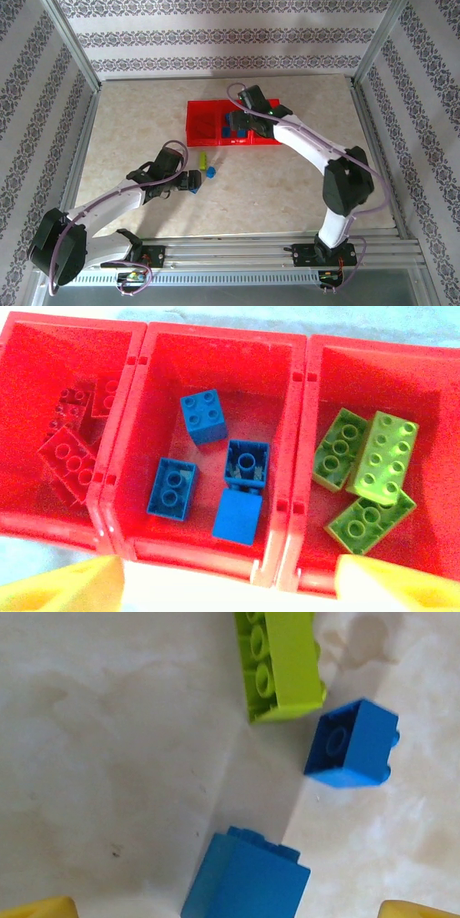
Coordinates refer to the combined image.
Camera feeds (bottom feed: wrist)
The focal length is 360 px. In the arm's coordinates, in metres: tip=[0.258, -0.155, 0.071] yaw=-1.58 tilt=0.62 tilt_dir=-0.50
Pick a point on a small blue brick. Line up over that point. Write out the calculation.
Small blue brick: at (351, 743)
Going straight down, the gripper lands at: (181, 879)
Gap right in the image ≈ 0.060 m
Gap up in the image ≈ 0.055 m
Image right, in the arm's axes = (cos(yaw), sin(yaw)) = (cos(-1.58), sin(-1.58)) = (-0.009, -1.000)
Image up, in the arm's axes = (-sin(yaw), cos(yaw)) = (1.000, -0.009)
Move = gap right × image right + gap up × image up = 0.060 × (-0.009, -1.000) + 0.055 × (1.000, -0.009) = (0.054, -0.060) m
Goal = tip + move = (0.258, -0.155) + (0.054, -0.060) = (0.312, -0.215) m
Distance to move = √(0.054² + (-0.060)²) = 0.081 m
Lined up to begin with (within 0.02 m)? 0.081 ≥ 0.02, so no
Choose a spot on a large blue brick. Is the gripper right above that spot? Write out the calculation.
Large blue brick: at (246, 897)
Going straight down, the gripper lands at: (181, 879)
Gap right in the image ≈ 0.016 m
Gap up in the image ≈ -0.002 m
Image right, in the arm's axes = (cos(yaw), sin(yaw)) = (cos(-1.58), sin(-1.58)) = (-0.009, -1.000)
Image up, in the arm's axes = (-sin(yaw), cos(yaw)) = (1.000, -0.009)
Move = gap right × image right + gap up × image up = 0.016 × (-0.009, -1.000) + (-0.002) × (1.000, -0.009) = (-0.002, -0.016) m
Goal = tip + move = (0.258, -0.155) + (-0.002, -0.016) = (0.256, -0.171) m
Distance to move = √((-0.002)² + (-0.016)²) = 0.016 m
Lined up (within 0.02 m)? 0.016 < 0.02, so yes
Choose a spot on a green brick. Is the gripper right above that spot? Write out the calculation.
Green brick: at (278, 641)
Going straight down, the gripper lands at: (181, 879)
Gap right in the image ≈ 0.028 m
Gap up in the image ≈ 0.091 m
Image right, in the arm's axes = (cos(yaw), sin(yaw)) = (cos(-1.58), sin(-1.58)) = (-0.009, -1.000)
Image up, in the arm's axes = (-sin(yaw), cos(yaw)) = (1.000, -0.009)
Move = gap right × image right + gap up × image up = 0.028 × (-0.009, -1.000) + 0.091 × (1.000, -0.009) = (0.091, -0.029) m
Goal = tip + move = (0.258, -0.155) + (0.091, -0.029) = (0.349, -0.184) m
Distance to move = √(0.091² + (-0.029)²) = 0.096 m
Lined up (within 0.02 m)? 0.096 ≥ 0.02, so no
